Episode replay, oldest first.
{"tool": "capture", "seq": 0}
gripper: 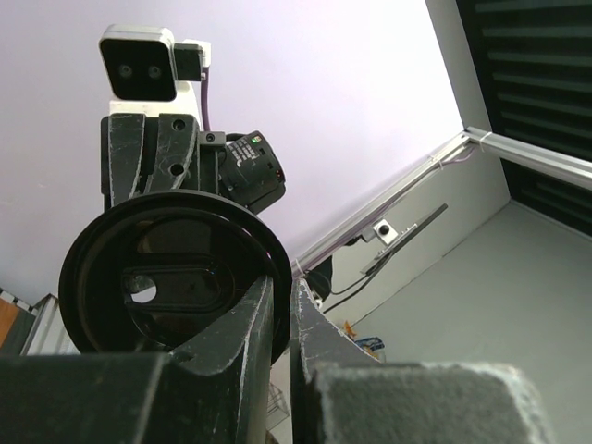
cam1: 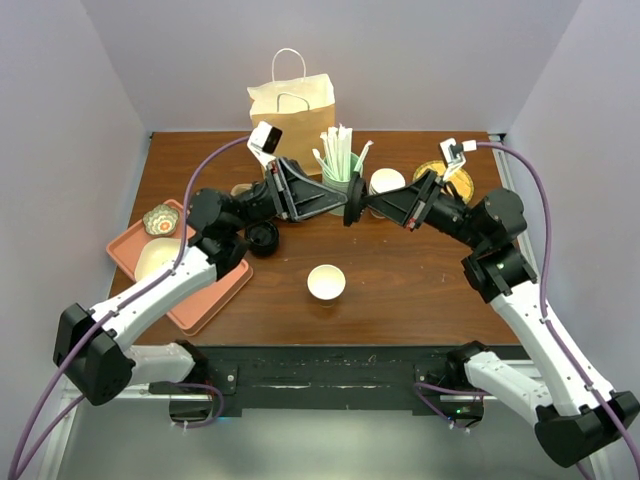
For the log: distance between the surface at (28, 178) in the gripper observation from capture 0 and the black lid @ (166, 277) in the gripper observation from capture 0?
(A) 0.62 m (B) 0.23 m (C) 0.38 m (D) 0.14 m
A
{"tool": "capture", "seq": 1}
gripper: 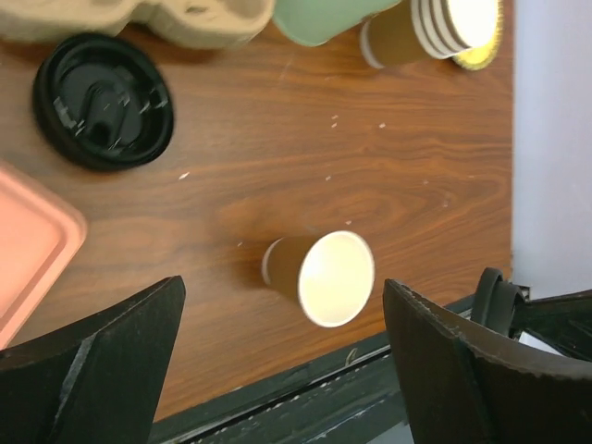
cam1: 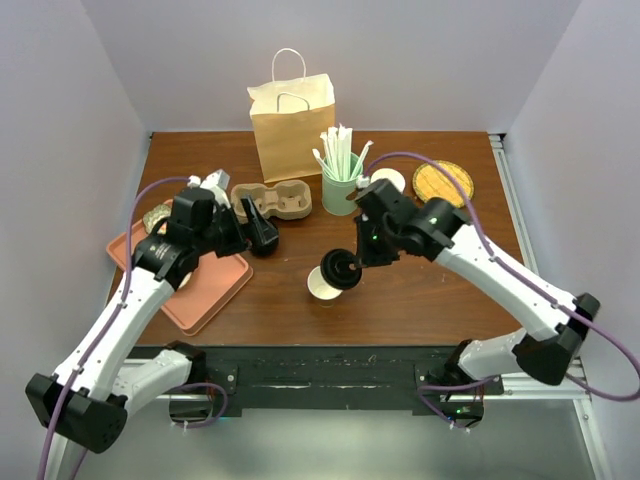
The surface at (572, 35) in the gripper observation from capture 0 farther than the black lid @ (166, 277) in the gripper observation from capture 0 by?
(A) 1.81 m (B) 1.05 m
A
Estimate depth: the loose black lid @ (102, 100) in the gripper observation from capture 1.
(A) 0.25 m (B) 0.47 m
A
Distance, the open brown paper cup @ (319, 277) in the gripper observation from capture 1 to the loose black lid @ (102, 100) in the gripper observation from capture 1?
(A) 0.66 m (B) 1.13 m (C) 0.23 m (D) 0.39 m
C
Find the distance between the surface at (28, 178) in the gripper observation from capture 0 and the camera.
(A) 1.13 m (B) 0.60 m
B
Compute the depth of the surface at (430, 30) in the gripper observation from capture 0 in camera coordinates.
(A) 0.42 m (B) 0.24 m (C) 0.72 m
C
